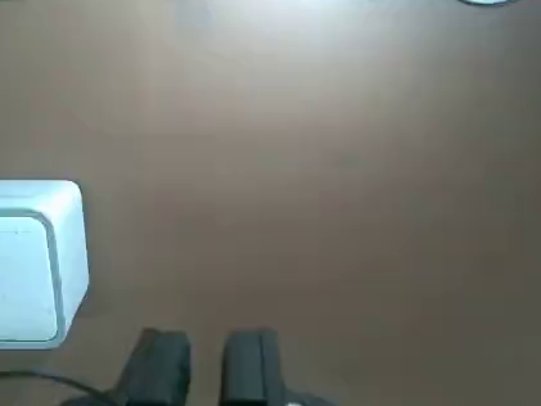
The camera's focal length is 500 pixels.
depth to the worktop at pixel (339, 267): 612 mm
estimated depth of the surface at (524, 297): 649 mm
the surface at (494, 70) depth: 555 mm
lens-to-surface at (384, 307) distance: 635 mm
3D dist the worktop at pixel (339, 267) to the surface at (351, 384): 173 mm
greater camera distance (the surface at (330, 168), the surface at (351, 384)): the surface at (351, 384)
